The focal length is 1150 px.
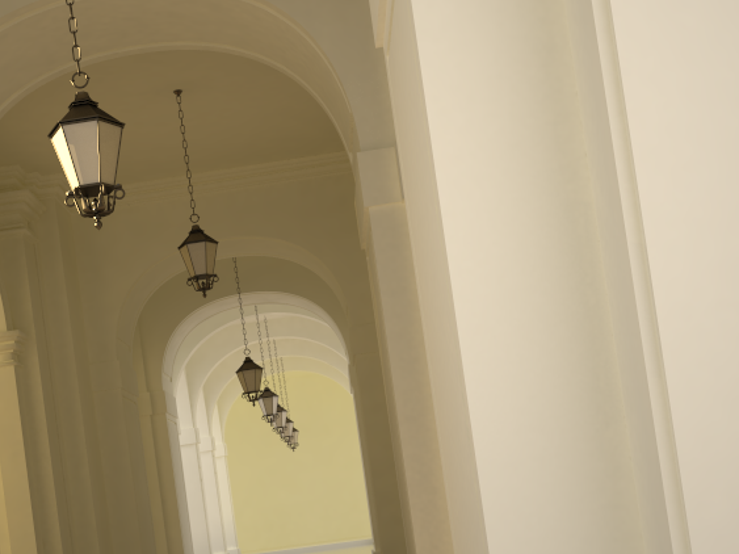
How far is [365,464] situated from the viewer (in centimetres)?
2148

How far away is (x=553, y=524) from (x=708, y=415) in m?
0.69

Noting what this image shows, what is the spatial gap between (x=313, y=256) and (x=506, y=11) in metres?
13.4

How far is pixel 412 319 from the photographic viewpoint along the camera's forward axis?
8.85m

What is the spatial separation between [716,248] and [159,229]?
47.2 feet

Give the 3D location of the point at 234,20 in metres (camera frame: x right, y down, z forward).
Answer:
(-1.14, -2.10, 9.96)

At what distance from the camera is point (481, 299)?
170 inches

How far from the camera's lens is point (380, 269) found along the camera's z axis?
8.93 m

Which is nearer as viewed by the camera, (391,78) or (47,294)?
(391,78)

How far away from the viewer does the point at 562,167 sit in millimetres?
4417

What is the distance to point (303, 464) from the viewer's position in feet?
142

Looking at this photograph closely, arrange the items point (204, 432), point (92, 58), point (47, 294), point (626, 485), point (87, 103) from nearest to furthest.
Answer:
point (626, 485), point (87, 103), point (92, 58), point (47, 294), point (204, 432)

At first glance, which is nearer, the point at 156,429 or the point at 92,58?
the point at 92,58

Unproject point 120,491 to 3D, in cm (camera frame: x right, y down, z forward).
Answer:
(-375, 320, 1686)

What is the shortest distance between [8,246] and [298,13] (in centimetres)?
797

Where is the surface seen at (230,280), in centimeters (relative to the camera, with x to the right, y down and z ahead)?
(-266, 6, 2211)

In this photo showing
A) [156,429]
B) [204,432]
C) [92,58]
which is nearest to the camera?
[92,58]

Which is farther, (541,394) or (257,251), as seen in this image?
(257,251)

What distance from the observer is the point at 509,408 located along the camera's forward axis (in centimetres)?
424

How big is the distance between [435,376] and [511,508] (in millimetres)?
1277

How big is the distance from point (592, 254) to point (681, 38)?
77cm

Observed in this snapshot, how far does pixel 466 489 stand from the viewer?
15.1 feet

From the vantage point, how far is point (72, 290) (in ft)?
55.5
